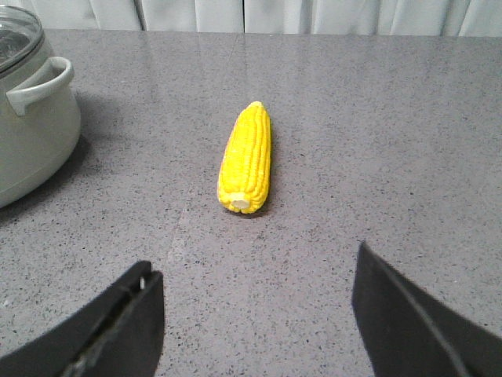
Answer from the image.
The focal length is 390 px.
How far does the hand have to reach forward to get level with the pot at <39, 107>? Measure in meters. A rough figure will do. About 0.27 meters along the axis.
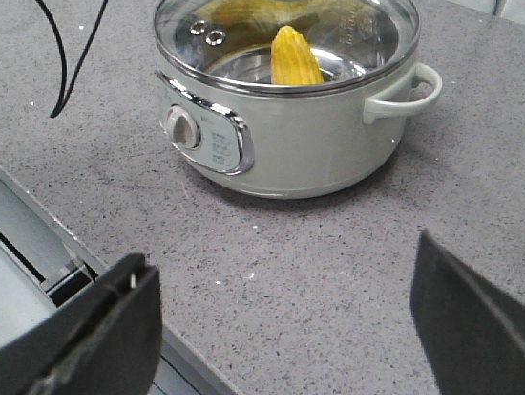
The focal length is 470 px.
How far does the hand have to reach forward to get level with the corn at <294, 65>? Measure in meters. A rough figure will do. About 0.35 meters along the axis.
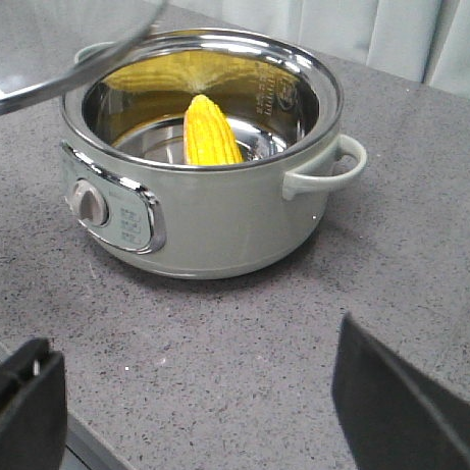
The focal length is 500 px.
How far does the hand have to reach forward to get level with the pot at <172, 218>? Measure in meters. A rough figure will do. About 0.25 meters along the axis.
